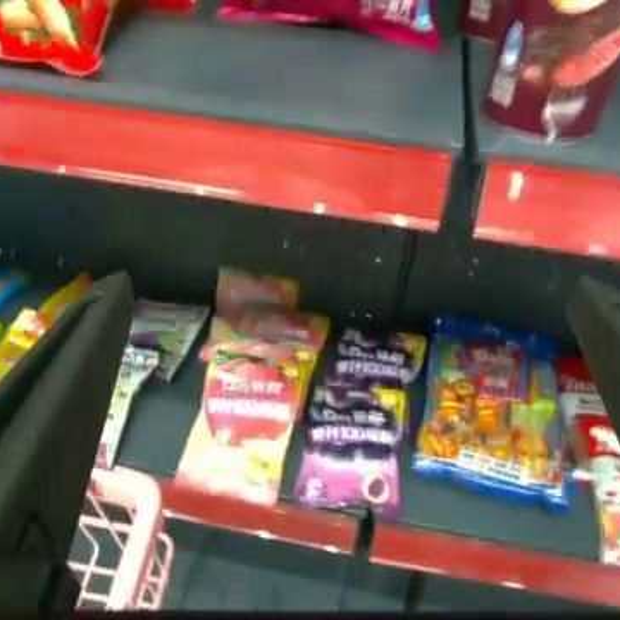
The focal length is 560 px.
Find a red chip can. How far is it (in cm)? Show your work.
Position in the image: (564, 42)
Edge pixels: (500, 34), (617, 80)
Span in pixels = sqrt((617 - 500)**2 + (80 - 34)**2) = 126 px
Real span ~ 6.4 cm
Depth = focal length * real span / span in pixels = 560 * 6.4 / 126 = 28.4 cm
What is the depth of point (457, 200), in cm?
29.5
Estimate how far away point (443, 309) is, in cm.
74.5
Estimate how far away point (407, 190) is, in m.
0.292
